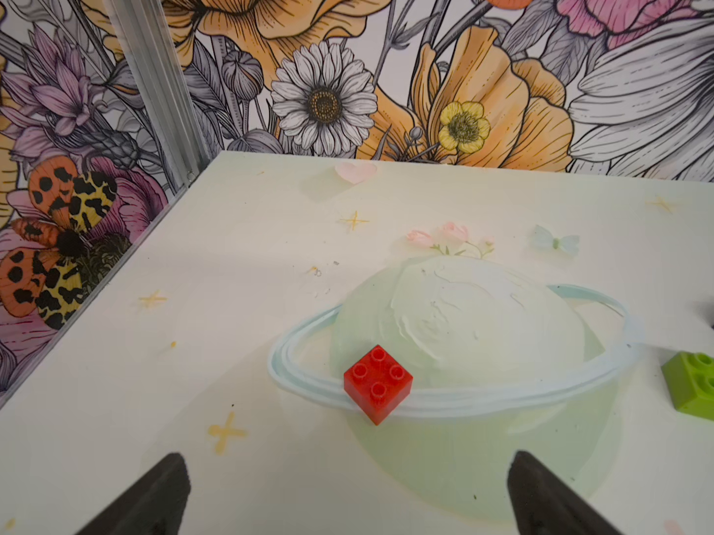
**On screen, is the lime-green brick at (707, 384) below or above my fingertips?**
Above

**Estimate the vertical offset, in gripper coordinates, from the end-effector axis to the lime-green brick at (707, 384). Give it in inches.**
Down: 1.9 in

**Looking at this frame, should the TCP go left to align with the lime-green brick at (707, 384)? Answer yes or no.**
No

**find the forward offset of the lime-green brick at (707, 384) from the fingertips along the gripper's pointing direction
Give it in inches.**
Approx. 3.4 in

